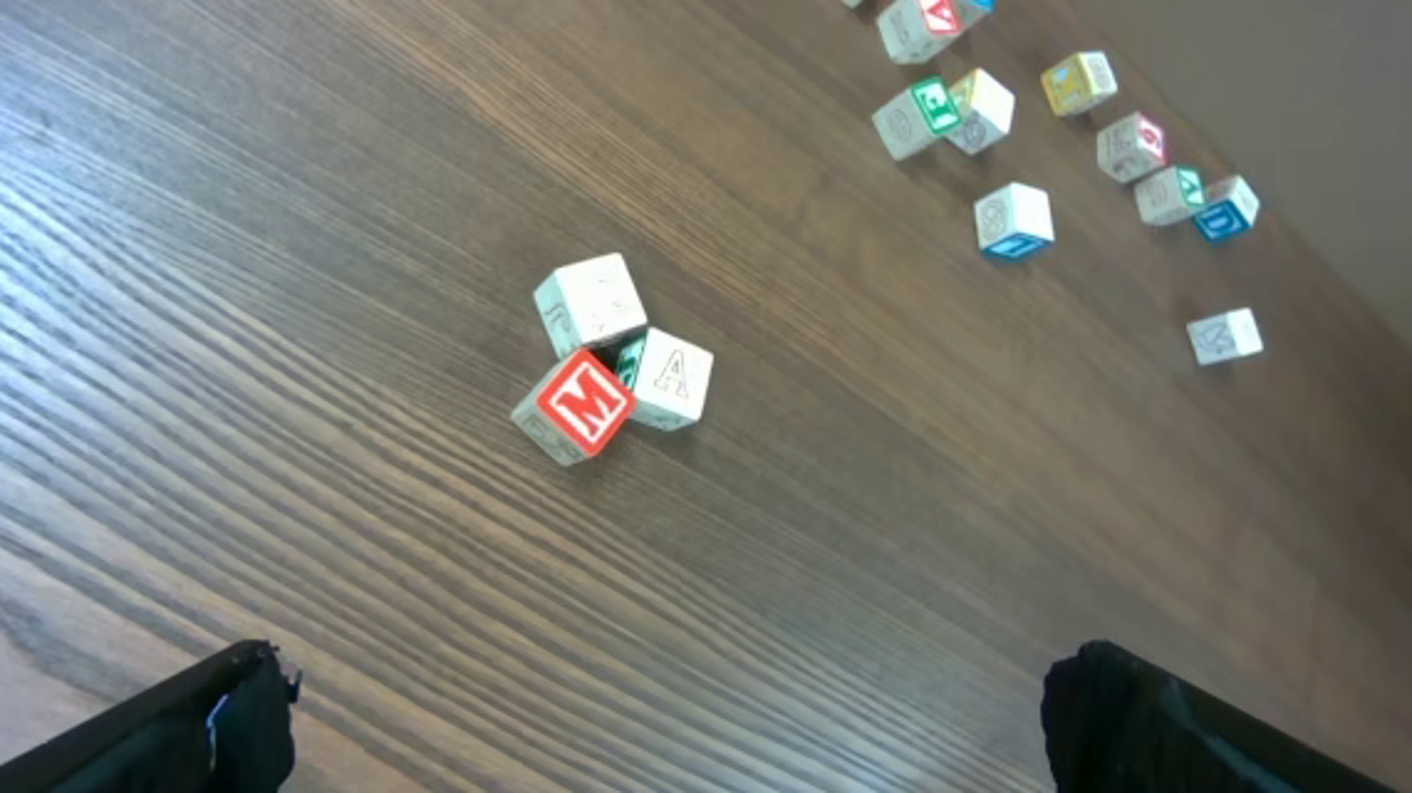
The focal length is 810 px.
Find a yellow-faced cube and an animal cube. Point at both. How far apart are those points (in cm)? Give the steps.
Yellow-faced cube: pixel (1081, 83), depth ~ 50.5 cm
Animal cube: pixel (590, 308), depth ~ 30.1 cm
Gap across the image ~ 33.1 cm
Depth gap = 50.5 - 30.1 = 20.4 cm
Total distance = sqrt(gap across the image**2 + depth gap**2) = sqrt(33.1**2 + 20.4**2) = 38.9 cm
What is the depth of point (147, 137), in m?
0.269
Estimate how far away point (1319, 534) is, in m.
0.567
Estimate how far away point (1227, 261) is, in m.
0.584
